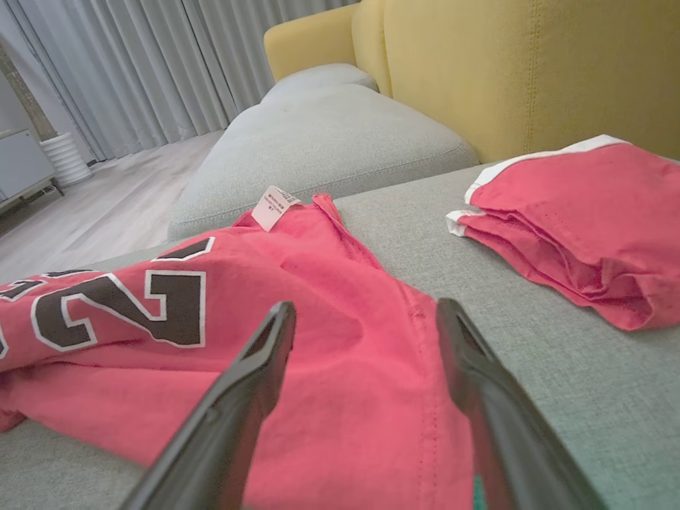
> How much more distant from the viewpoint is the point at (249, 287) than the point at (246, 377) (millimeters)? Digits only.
111
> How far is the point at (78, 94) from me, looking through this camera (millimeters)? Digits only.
3358
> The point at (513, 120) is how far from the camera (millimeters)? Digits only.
521
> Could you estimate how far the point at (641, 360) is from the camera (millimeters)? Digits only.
144
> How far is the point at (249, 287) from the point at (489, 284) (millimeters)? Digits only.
140
